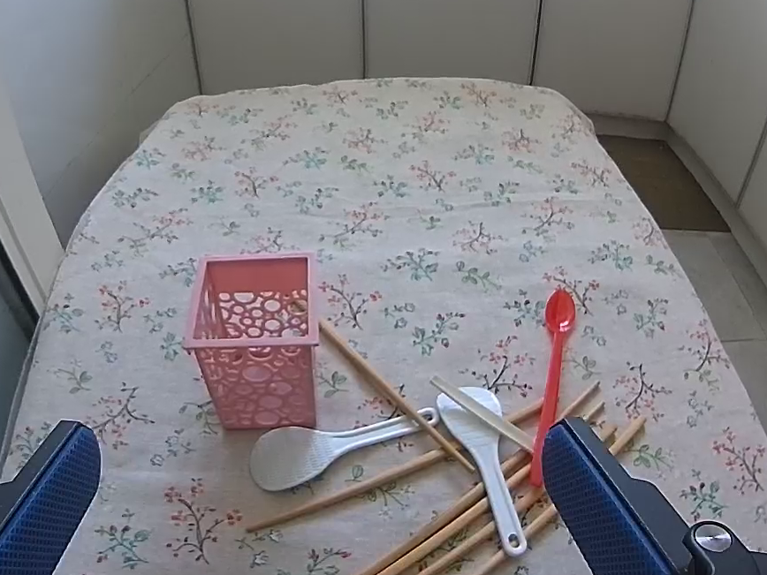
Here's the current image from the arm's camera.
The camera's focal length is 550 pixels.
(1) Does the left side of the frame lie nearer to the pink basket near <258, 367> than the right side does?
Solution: yes
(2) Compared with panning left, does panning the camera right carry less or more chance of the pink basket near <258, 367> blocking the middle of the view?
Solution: less
